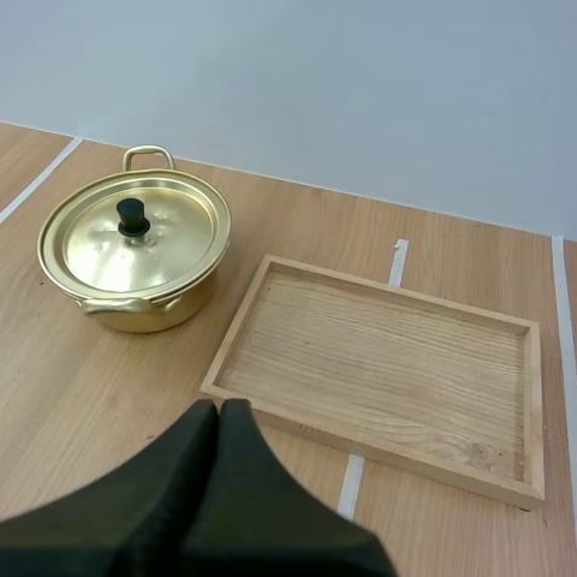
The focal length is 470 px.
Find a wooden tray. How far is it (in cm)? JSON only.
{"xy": [412, 381], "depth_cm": 39.5}
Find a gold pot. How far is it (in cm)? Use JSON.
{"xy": [135, 245], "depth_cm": 40.1}
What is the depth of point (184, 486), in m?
0.075
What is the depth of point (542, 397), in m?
0.394
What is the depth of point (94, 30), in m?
0.503
